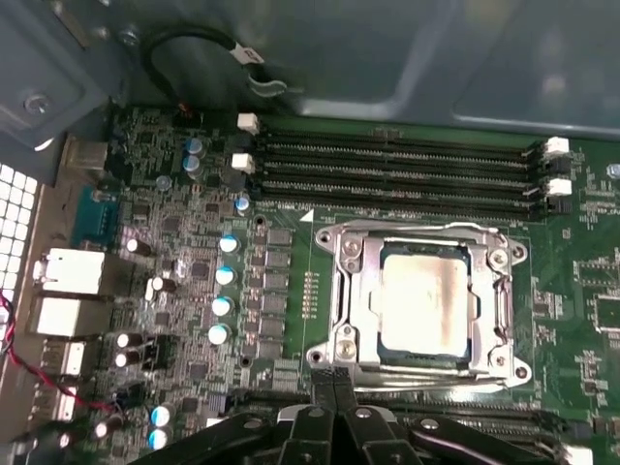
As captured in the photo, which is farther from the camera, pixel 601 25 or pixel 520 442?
pixel 520 442

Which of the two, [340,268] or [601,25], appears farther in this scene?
[340,268]

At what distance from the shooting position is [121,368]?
17.2cm

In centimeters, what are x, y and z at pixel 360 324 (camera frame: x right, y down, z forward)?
(2.4, 3.9, 17.2)

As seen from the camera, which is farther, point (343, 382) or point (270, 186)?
point (270, 186)

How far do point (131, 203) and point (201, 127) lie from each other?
5.2 cm

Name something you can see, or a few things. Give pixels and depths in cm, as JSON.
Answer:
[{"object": "cpu", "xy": [425, 303], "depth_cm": 17.3}]

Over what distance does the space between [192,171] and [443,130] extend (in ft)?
0.420

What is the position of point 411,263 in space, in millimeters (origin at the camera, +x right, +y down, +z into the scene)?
(47, 12, 176)

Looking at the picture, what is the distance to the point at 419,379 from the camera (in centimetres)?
17.2

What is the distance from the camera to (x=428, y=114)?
19.0 cm

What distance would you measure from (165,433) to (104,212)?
10.3 cm

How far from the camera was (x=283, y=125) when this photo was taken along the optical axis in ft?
0.646

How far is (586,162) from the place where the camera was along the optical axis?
0.196 meters

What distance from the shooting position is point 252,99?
0.619ft

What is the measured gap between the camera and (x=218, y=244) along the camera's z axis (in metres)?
0.185

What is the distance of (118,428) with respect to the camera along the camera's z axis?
0.549 ft
